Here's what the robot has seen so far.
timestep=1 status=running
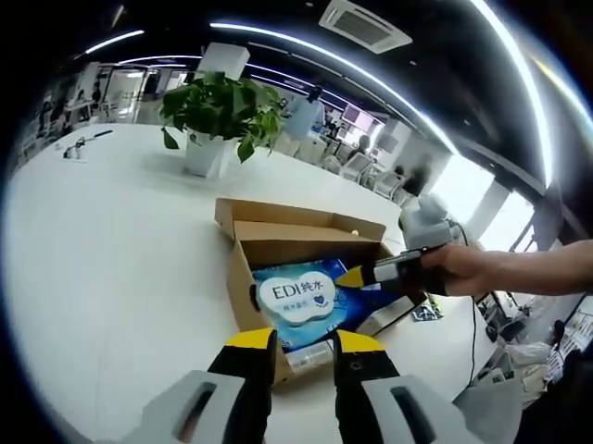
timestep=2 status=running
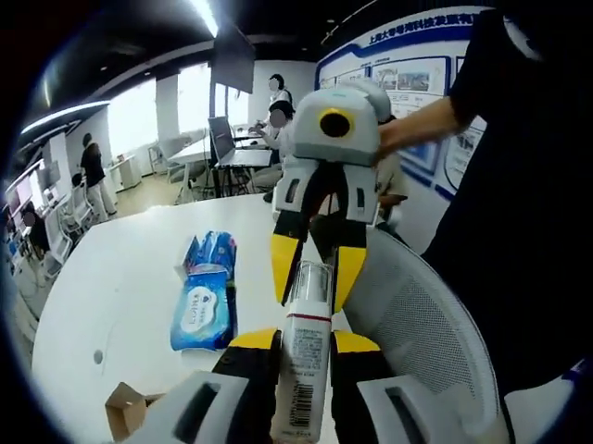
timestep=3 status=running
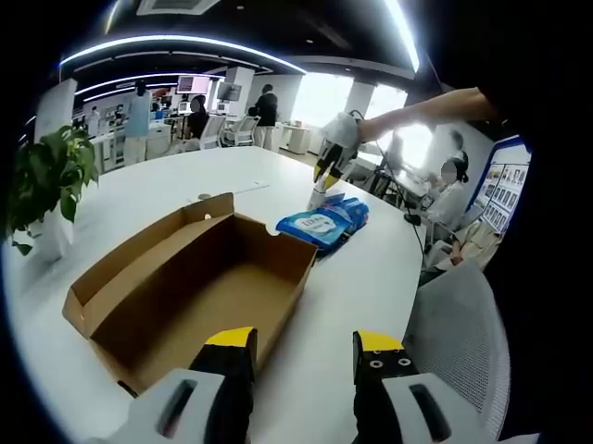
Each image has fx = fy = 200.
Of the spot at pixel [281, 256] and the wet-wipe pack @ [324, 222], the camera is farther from the wet-wipe pack @ [324, 222].
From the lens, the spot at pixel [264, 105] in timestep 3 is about 2462 mm away.
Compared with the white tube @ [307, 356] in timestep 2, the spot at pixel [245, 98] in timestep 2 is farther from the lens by 2907 mm.
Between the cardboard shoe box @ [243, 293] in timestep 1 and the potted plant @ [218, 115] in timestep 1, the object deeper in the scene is the potted plant.
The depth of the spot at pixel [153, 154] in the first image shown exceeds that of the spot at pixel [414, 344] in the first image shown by 129 mm.
